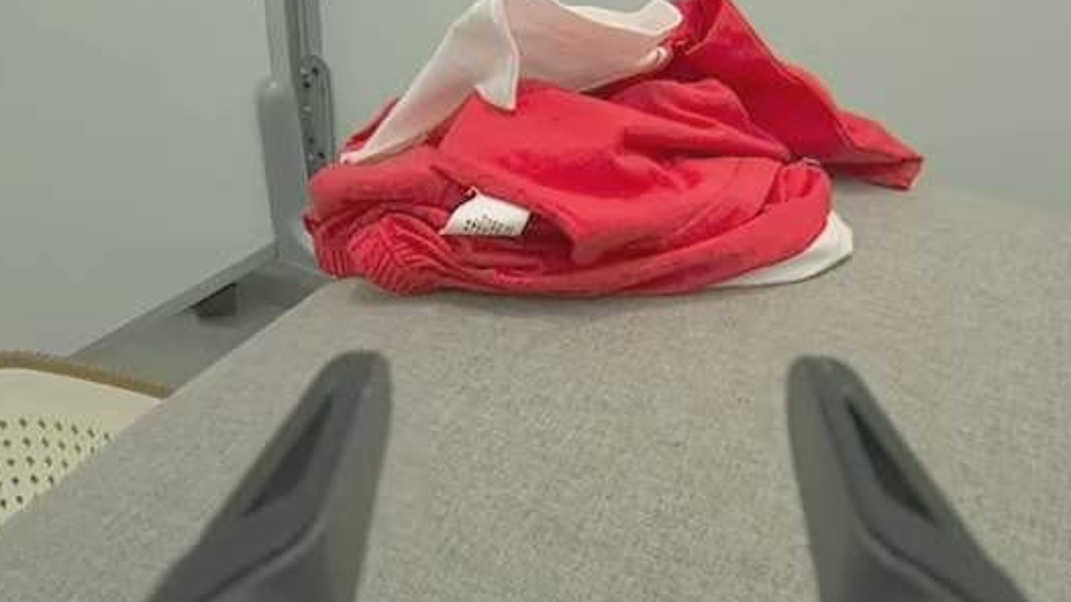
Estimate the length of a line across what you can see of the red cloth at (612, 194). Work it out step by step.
Actual span ≈ 9.4 cm
Edges: (563, 90), (659, 293)
Apparent span = √((659 - 563)² + (293 - 90)²) = 225 px
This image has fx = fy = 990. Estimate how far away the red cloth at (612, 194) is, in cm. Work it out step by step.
Distance = focal length · actual span / apparent span = 990 · 9.4 / 225 = 41.4 cm
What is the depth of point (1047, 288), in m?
0.42
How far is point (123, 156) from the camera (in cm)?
82.7
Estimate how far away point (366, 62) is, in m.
1.04
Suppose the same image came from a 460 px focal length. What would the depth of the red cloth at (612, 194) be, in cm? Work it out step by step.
Distance = focal length · actual span / apparent span = 460 · 9.4 / 225 = 19.2 cm
